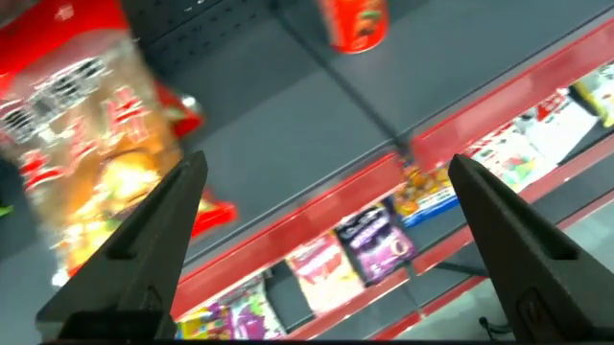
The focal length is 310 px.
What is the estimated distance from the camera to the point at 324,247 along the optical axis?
65.3 centimetres

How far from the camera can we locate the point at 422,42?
0.33 m

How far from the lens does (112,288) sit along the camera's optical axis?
0.229ft

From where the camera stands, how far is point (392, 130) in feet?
0.95

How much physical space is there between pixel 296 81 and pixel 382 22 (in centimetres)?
11.3

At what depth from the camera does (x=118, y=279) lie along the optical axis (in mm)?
72

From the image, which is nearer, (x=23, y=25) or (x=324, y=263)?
(x=23, y=25)

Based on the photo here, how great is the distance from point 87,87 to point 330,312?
0.55m

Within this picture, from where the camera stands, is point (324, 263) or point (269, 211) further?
point (324, 263)

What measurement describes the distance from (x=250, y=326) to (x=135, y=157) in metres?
0.48

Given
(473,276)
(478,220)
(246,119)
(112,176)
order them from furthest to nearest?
1. (473,276)
2. (246,119)
3. (112,176)
4. (478,220)

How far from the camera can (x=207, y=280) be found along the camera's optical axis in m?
0.29

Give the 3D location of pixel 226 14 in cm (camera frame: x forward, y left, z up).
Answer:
(43.0, 10.8, 22.5)

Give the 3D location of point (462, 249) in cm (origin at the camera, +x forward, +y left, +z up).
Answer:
(97.7, -49.2, -22.3)

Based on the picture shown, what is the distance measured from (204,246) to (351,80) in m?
0.23

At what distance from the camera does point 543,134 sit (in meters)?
0.65

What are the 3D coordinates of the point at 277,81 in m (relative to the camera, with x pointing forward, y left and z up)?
(0.377, 0.033, 0.116)

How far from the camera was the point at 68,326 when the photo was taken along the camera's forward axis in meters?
0.06

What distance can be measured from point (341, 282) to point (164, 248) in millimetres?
586

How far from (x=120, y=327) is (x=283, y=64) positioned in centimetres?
36.9

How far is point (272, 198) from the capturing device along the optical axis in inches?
11.55

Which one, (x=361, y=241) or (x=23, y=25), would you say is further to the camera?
(x=361, y=241)

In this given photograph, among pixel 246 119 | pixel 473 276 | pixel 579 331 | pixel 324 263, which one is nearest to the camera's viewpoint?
pixel 579 331
